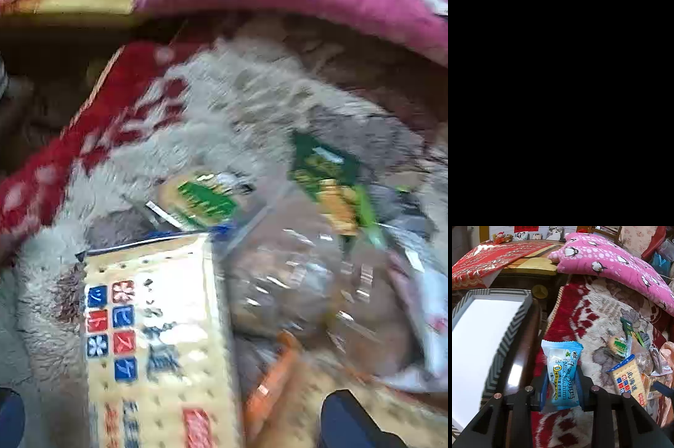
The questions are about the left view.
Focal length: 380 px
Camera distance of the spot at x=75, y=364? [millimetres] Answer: 146 mm
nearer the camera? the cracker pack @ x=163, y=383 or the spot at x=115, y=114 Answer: The cracker pack @ x=163, y=383
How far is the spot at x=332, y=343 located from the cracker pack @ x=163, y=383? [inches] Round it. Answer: 3 in
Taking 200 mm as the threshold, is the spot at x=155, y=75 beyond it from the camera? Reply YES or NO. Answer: YES
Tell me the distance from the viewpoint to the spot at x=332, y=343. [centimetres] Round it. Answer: 15 cm
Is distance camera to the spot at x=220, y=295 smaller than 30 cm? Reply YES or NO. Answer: YES
